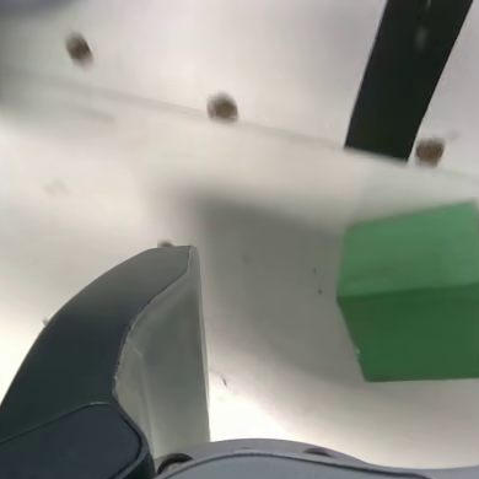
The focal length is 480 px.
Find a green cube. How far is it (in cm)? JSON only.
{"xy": [415, 283], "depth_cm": 13.2}
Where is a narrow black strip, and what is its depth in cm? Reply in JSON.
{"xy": [419, 30], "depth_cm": 12.4}
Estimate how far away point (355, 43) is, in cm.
13.1
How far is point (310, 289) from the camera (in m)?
0.193
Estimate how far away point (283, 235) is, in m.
0.179
